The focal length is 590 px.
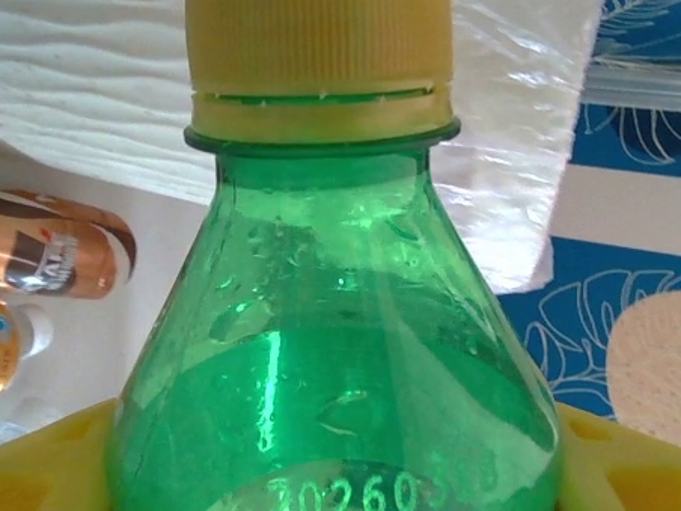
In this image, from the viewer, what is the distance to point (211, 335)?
0.235 feet

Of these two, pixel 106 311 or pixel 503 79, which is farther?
pixel 106 311

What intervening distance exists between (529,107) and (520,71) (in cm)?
1.1

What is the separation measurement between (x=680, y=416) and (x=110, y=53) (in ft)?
2.64

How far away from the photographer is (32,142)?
27.7cm

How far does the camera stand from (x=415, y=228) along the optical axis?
75mm

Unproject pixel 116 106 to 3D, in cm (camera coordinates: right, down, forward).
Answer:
(-8.9, -5.9, 22.9)

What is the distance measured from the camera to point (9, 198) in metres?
0.30

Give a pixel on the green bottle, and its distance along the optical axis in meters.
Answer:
(339, 354), 0.068 meters

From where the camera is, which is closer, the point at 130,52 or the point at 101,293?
the point at 130,52

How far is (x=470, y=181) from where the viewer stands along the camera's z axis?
18.7 cm

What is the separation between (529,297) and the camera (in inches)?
32.69

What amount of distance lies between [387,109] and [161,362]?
4.2cm

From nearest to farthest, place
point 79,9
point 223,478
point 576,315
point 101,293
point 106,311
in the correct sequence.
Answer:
point 223,478 → point 79,9 → point 101,293 → point 106,311 → point 576,315

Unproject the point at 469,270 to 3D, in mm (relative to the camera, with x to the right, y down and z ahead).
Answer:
(17, 2, 79)

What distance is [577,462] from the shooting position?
0.08 metres

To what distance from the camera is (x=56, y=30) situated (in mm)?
216

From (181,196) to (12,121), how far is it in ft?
0.28
